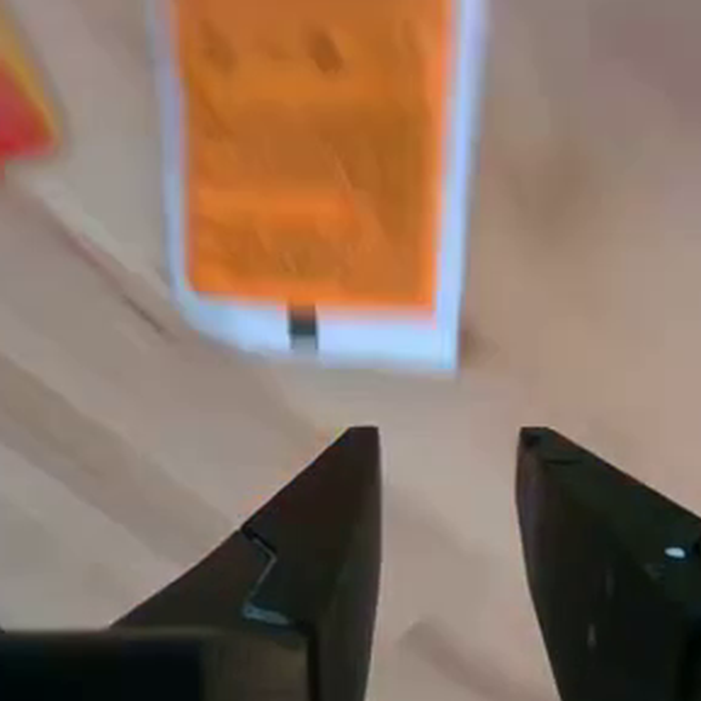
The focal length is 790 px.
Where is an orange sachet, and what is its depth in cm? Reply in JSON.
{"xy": [316, 146], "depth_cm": 15.9}
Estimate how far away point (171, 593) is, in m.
0.064
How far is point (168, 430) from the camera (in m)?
0.204
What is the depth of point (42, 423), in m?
0.210
